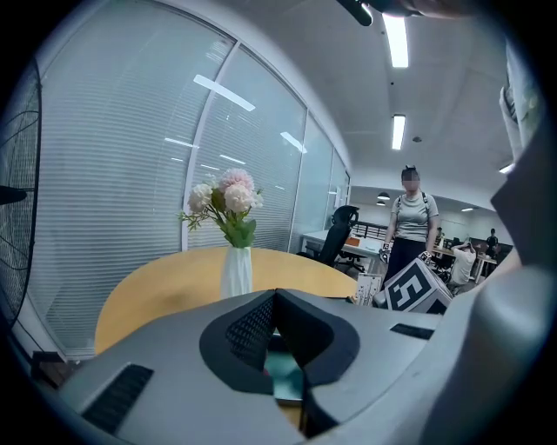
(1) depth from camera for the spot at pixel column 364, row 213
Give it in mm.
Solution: 4099 mm
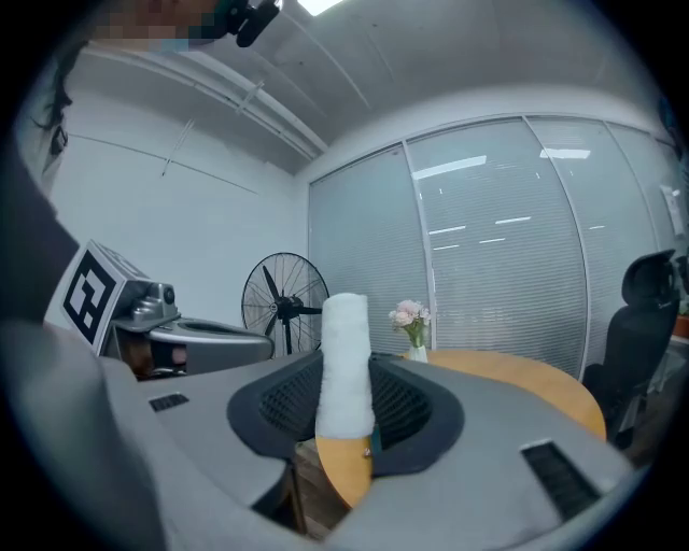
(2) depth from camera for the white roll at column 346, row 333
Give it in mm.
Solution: 109 mm
